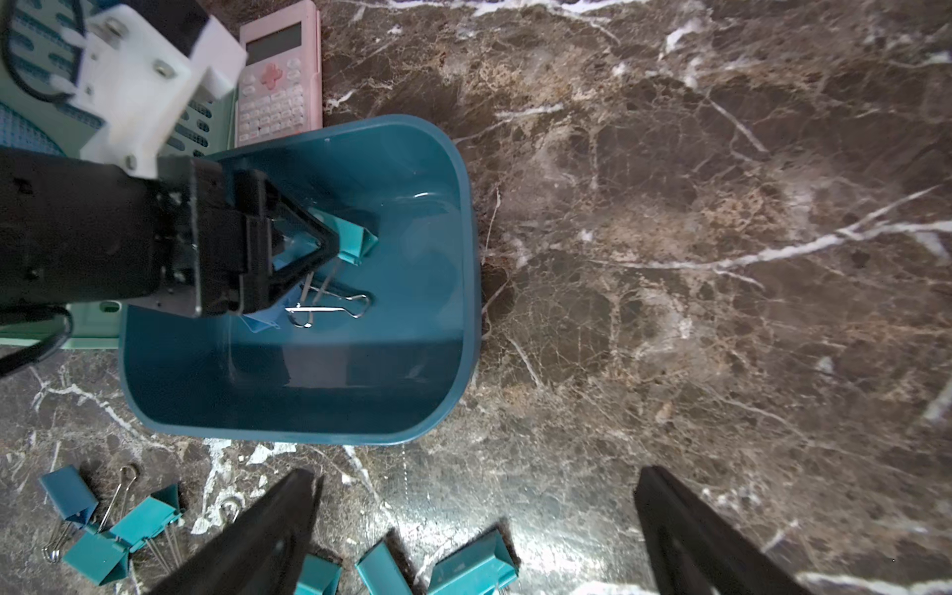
Input: Which one is less far from the gripper tips: the pink calculator at <279, 78> or the teal folded-metal binder clip at <358, 240>?
Output: The teal folded-metal binder clip.
